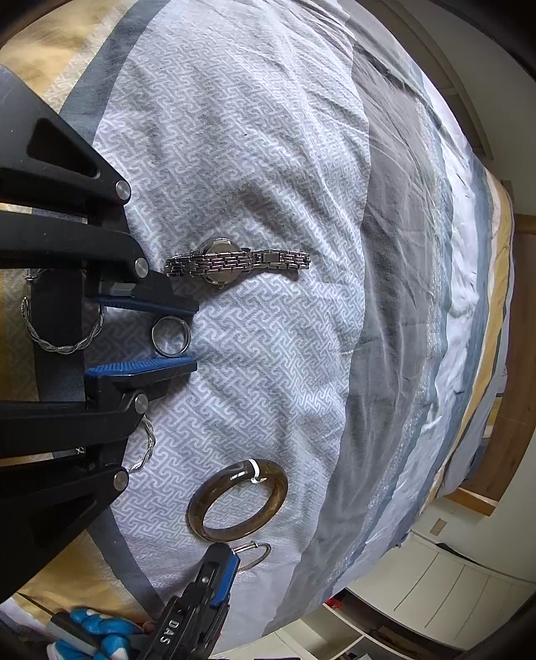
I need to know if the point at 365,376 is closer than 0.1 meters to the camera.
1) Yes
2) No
2
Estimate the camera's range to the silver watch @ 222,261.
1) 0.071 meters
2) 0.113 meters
2
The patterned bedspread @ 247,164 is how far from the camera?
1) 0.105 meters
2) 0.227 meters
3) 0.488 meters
1
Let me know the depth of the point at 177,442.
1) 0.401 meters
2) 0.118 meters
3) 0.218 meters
2
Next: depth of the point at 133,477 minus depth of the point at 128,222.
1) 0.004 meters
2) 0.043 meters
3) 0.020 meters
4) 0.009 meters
3
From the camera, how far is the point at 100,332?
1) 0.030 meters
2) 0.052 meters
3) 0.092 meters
3
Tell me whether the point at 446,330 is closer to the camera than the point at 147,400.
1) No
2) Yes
1
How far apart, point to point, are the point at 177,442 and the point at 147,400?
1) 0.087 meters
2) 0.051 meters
2
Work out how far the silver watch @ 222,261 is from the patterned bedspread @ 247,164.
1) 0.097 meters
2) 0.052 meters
2
